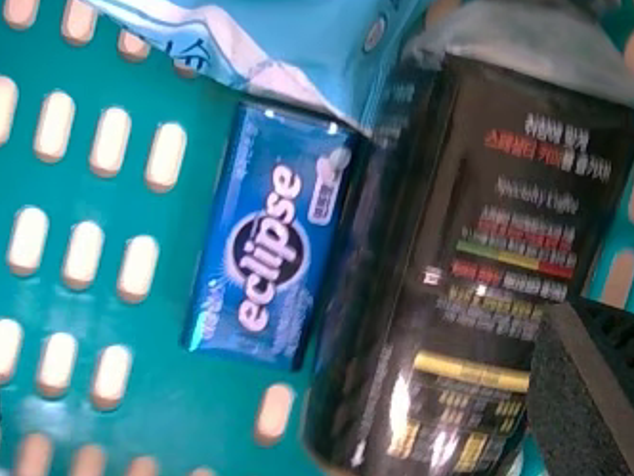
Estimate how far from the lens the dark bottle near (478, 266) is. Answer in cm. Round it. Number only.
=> 19
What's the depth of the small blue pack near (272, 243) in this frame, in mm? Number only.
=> 221
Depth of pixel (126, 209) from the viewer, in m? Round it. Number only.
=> 0.24
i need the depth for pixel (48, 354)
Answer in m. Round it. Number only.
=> 0.24
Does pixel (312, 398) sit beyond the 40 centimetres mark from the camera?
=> No
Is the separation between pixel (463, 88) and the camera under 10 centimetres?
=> No
